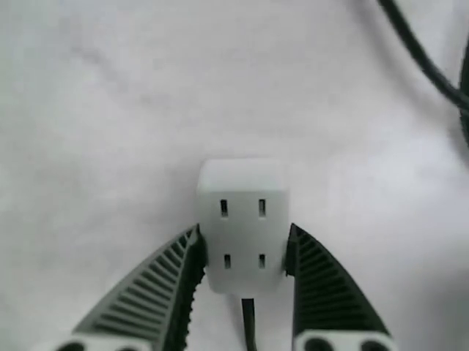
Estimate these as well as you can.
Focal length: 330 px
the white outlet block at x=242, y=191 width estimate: 1.1 inches
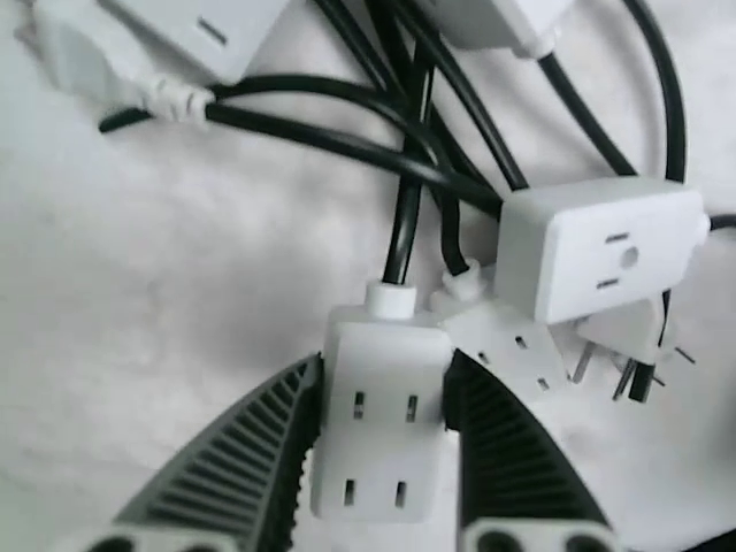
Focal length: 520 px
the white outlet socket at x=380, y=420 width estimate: 1.1 inches
